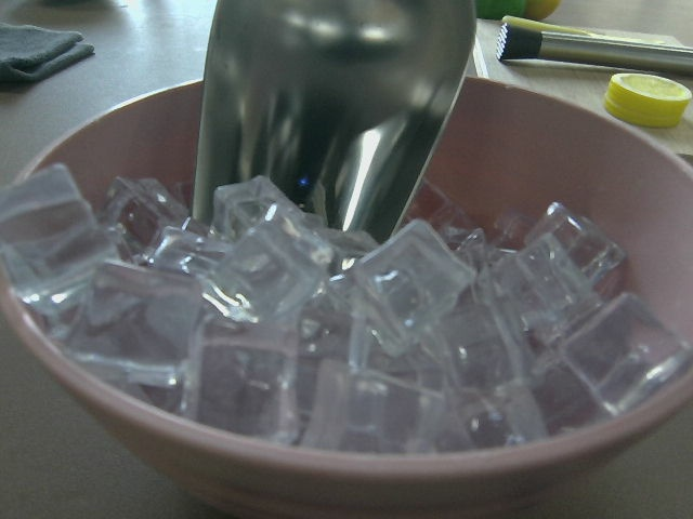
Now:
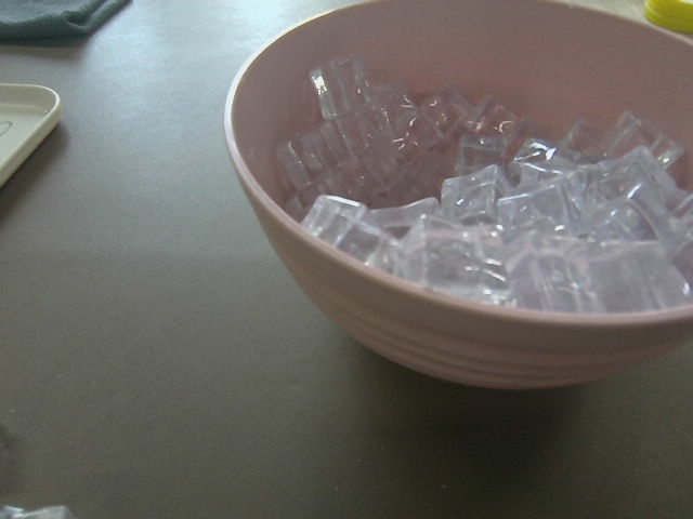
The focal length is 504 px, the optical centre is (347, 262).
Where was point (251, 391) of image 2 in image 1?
[24, 502]
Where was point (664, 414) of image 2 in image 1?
out of view
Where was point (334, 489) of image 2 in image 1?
out of view
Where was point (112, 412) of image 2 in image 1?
out of view
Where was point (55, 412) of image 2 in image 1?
out of view
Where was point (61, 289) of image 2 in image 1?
out of view
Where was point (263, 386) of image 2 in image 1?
[41, 497]
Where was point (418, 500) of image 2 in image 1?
out of view
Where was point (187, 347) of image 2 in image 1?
out of view
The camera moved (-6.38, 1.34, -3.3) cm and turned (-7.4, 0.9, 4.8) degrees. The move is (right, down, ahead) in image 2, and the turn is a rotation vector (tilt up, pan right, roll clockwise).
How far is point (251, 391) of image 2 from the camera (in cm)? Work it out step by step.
In image 1: (24, 502)
Lens distortion: small
Without the rotation = (24, 502) rotated by (7.4, -0.9, -4.8) degrees = (48, 453)
Shift in x = 48 − 251 = -203 px
Pixels from centre = 48 − 347 = -299 px
Depth = (focal length × move right − pixels from centre × move ahead) ÷ shift = (504 × (-6.38) − (-299) × (-3.3)) ÷ (-203) = (-3215.52 − 986.7) ÷ (-203) = -4202.22 ÷ (-203) = 20.7 cm
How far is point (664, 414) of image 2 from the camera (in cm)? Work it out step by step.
In image 1: out of view, so can't triangulate
Depth ≈ 19.9 cm
